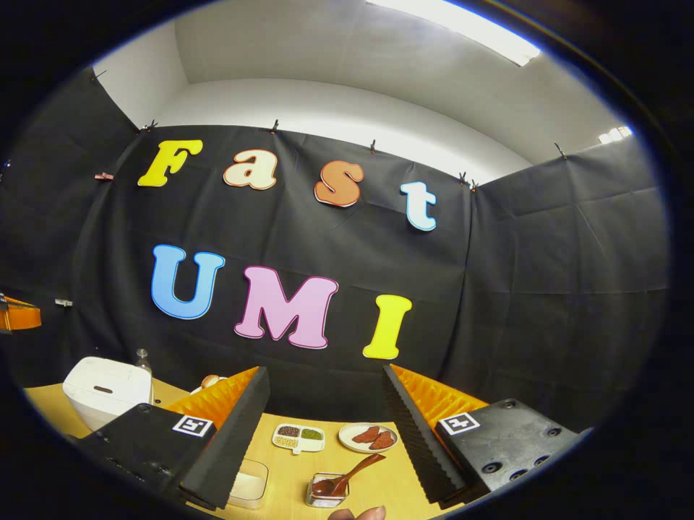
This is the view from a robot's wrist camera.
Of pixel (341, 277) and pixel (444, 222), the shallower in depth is pixel (341, 277).
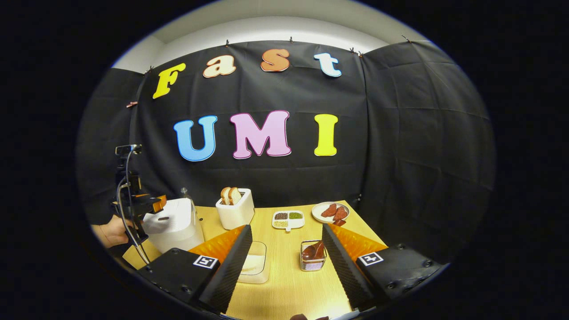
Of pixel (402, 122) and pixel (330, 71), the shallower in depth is pixel (402, 122).
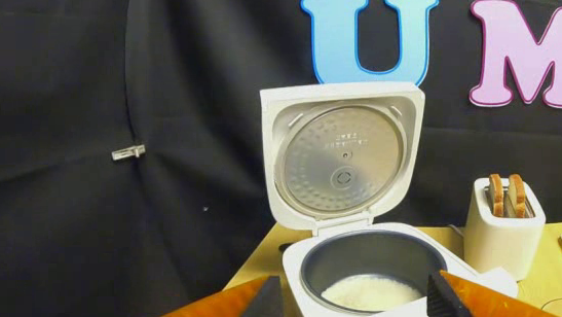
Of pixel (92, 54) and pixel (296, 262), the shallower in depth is pixel (296, 262).
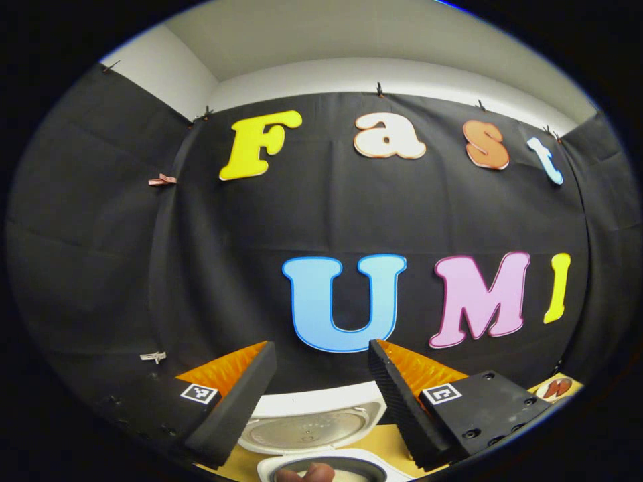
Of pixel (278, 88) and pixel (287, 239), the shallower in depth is pixel (287, 239).
